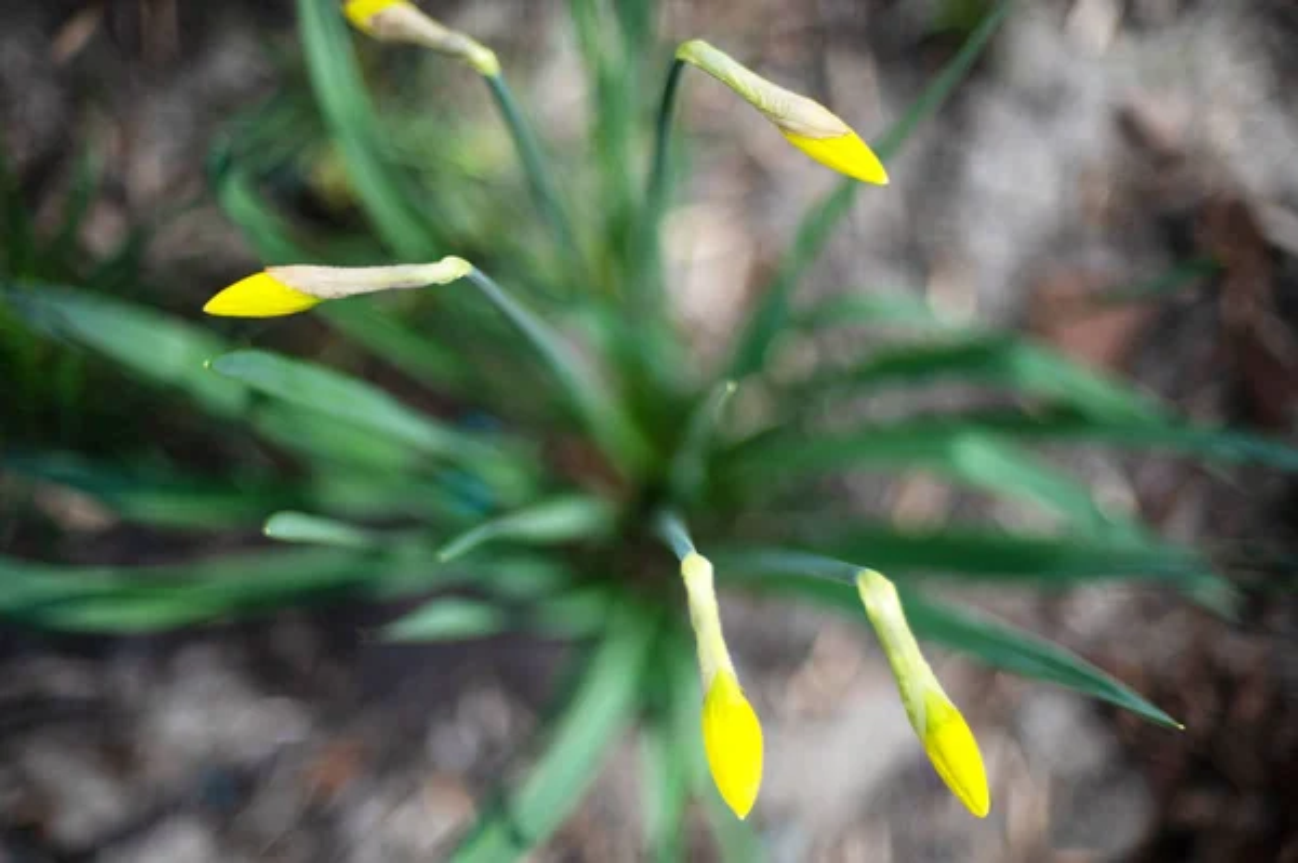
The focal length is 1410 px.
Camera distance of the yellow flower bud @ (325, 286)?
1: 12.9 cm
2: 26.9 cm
2
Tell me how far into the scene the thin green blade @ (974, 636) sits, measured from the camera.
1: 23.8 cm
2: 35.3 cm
2
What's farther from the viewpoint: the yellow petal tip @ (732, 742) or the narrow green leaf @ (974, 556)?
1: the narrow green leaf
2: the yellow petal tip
1
